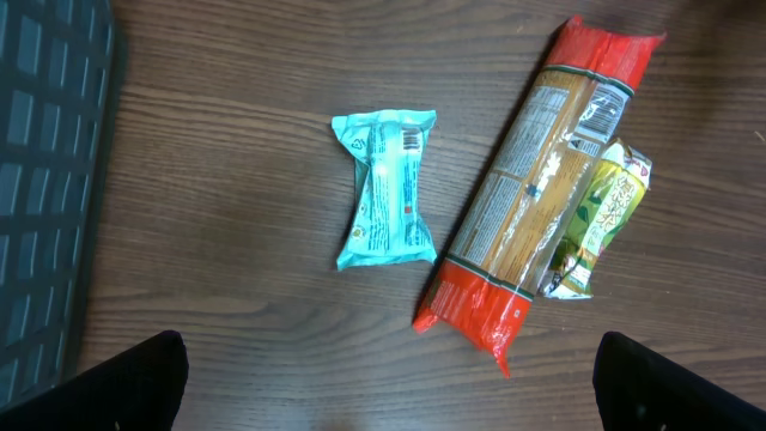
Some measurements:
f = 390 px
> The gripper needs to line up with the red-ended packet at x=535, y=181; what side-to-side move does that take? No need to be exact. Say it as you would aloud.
Twelve centimetres to the right
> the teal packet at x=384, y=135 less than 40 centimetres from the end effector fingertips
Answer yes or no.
Yes
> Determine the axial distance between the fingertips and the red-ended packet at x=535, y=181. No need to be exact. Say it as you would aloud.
Twenty-one centimetres
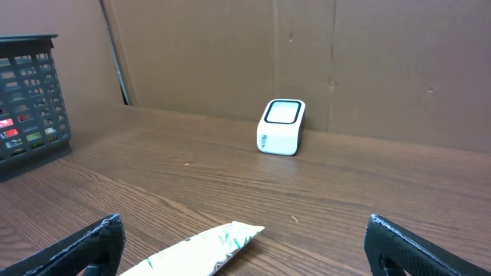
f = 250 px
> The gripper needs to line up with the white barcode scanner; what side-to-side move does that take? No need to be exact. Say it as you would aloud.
Seven centimetres to the right
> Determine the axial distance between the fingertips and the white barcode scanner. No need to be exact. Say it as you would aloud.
Forty-one centimetres
